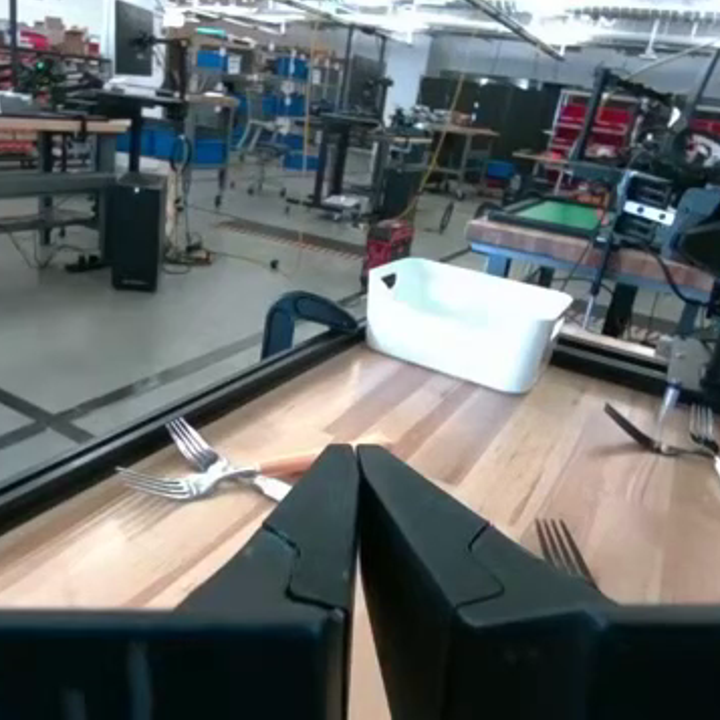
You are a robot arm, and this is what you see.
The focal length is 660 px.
Query: Am I to the right of the dark fork seen at (x=557, y=541), meaning I should slide left? True or false?
Result: false
Query: In the approach direction, what's the distance between the fingertips and the dark fork seen at (x=557, y=541)? Report lengths in millimeters.
Result: 261 mm.
Query: Given the wrist camera frame, should the end effector be moved up or down to point directly at the dark fork seen at (x=557, y=541)?
Result: Looks like down.
